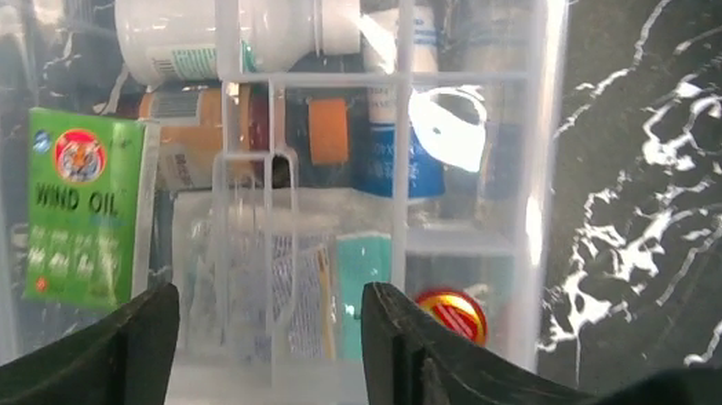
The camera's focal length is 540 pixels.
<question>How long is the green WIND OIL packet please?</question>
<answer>Around 55 millimeters.</answer>
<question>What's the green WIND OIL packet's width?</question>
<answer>Around 31 millimeters.</answer>
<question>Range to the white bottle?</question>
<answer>Around 221 millimeters.</answer>
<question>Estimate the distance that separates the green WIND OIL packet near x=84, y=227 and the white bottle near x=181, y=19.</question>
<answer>Around 110 millimeters.</answer>
